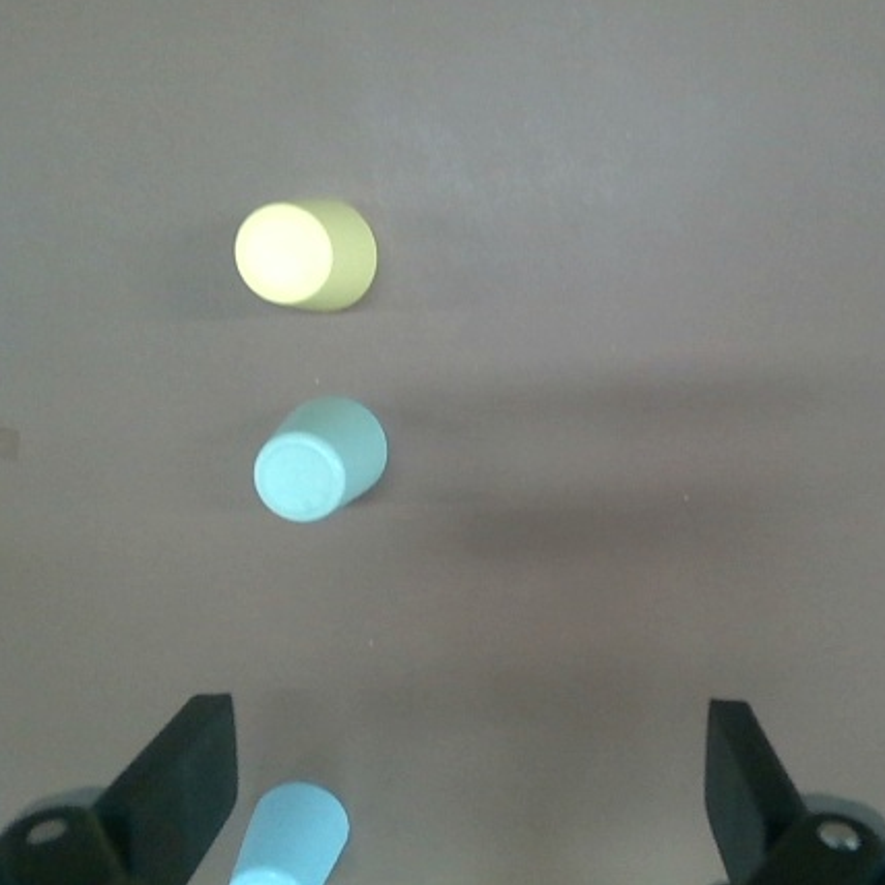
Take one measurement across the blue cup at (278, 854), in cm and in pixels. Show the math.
True size ≈ 6.7 cm
Opposite edges: (242, 841), (330, 873)
Size in the image = √((330 − 242)² + (873 − 841)²) = 94 px
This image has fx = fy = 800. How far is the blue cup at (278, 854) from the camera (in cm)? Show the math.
Distance = focal length × true size ÷ size in the image = 800 × 6.7 ÷ 94 = 57.0 cm
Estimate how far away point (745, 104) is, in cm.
51.4
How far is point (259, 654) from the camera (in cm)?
59.7
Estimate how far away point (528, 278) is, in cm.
53.9
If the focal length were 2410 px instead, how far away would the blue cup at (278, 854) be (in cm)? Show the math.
Distance = focal length × true size ÷ size in the image = 2410 × 6.7 ÷ 94 = 171.8 cm
